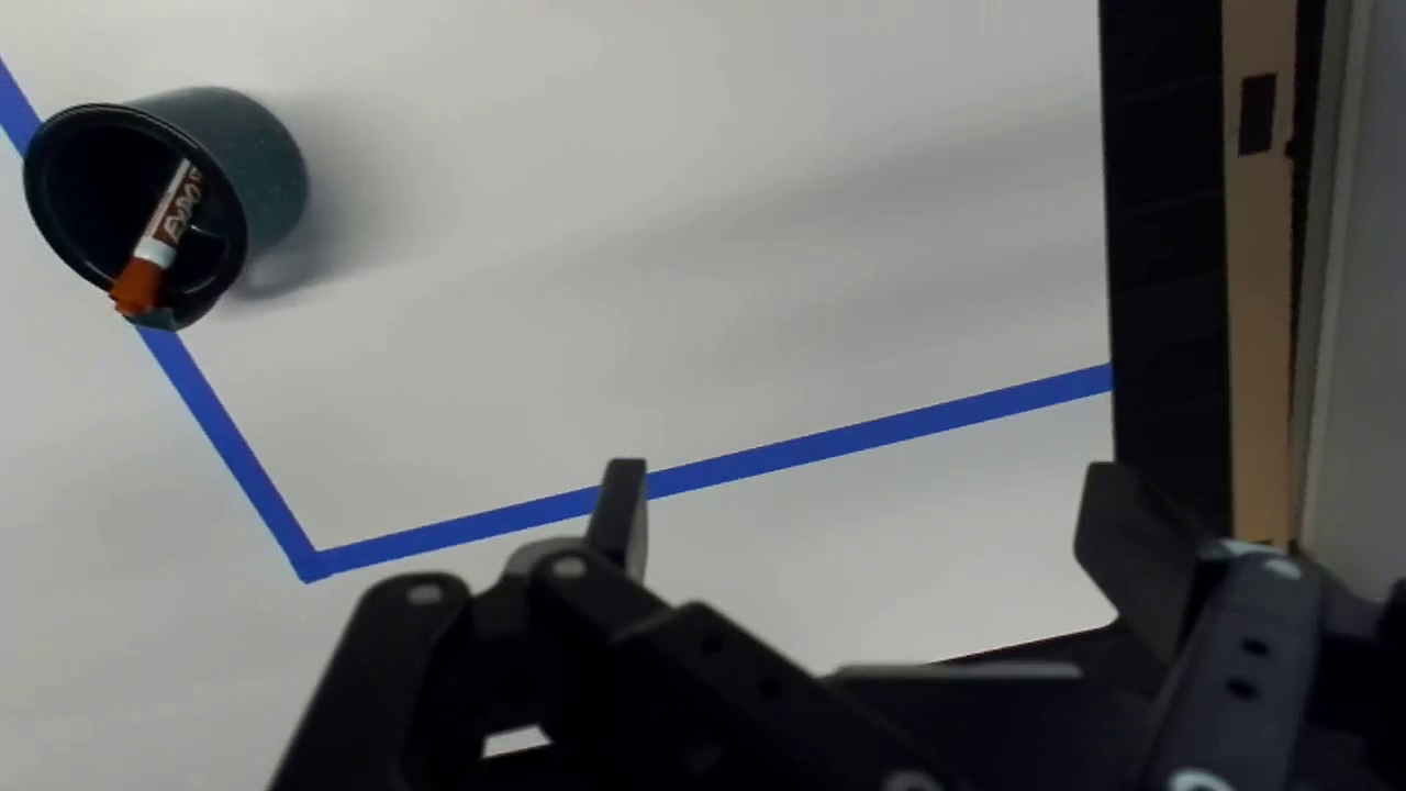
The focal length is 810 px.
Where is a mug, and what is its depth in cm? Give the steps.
Position in the image: (252, 154)
Endpoints: (70, 268), (252, 99)
Span in the image = sqrt((252 - 70)^2 + (268 - 99)^2) = 248 px
True span: about 12.9 cm
Distance from the camera = focal length * true span / span in the image = 810 * 12.9 / 248 = 42.1 cm
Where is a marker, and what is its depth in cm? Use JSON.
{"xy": [175, 214], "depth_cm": 42.0}
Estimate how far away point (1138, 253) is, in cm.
150.4
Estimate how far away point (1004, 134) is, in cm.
48.3
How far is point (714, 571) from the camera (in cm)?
64.4
